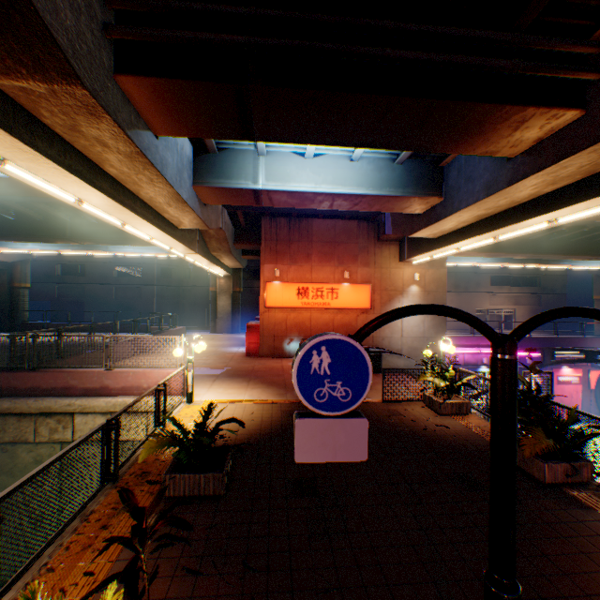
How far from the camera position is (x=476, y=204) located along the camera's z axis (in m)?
10.1

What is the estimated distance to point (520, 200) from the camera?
954 cm

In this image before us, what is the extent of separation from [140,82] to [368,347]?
48.5 feet

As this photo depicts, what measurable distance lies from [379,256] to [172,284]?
34.1 m

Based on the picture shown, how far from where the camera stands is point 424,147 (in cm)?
806

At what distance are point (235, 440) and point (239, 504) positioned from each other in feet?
7.99

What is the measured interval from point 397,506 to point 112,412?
9618mm

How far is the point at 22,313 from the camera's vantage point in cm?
3084

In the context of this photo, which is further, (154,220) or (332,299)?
(332,299)

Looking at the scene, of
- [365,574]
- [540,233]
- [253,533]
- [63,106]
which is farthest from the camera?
[540,233]

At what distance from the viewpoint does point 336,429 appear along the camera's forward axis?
2.05 m

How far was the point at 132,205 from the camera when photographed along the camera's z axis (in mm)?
9453

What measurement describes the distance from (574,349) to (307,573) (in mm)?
22613

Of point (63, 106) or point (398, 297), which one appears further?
point (398, 297)

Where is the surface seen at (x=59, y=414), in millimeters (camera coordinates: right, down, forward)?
(-8103, 3870, 10109)

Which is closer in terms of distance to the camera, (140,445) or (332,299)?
(140,445)

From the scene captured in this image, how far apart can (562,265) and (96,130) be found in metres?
39.2

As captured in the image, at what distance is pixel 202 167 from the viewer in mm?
11086

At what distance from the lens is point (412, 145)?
7.98 metres

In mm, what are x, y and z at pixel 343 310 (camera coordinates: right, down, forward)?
(2800, 692, 19266)

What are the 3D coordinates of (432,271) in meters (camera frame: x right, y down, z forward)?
(8.75, -1.89, 19.78)

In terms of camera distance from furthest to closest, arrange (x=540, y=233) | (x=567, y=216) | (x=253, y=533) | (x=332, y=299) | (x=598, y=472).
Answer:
(x=540, y=233) → (x=332, y=299) → (x=567, y=216) → (x=598, y=472) → (x=253, y=533)

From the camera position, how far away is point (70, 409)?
9.98 meters
